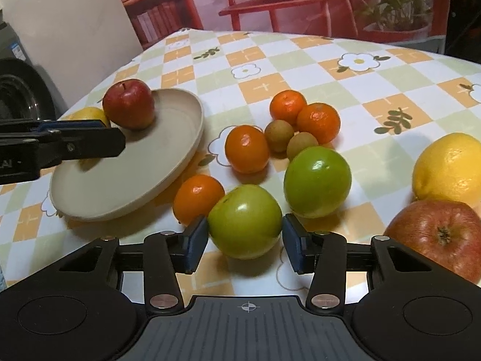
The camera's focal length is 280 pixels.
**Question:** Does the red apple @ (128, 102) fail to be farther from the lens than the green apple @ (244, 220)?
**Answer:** No.

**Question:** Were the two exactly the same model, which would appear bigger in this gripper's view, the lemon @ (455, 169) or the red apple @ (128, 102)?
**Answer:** The lemon.

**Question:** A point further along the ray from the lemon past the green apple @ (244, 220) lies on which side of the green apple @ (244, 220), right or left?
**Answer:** Left.

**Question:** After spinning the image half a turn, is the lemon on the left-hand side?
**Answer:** Yes.

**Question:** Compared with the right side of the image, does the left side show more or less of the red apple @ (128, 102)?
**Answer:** More.

